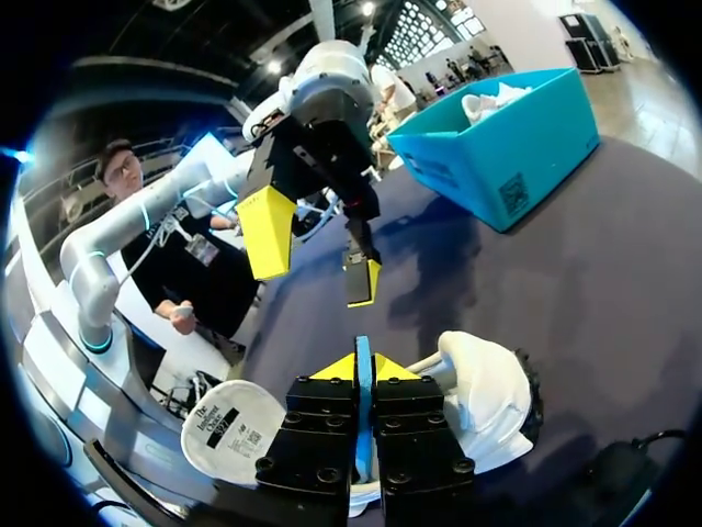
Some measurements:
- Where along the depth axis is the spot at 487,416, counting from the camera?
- 7.4 centimeters
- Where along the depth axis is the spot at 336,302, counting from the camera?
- 42.5 centimeters
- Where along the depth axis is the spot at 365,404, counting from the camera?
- 8.4 centimeters
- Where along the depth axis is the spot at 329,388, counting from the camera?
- 7.9 centimeters
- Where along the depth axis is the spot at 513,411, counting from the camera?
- 8.1 centimeters
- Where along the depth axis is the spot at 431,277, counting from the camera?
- 30.4 centimeters
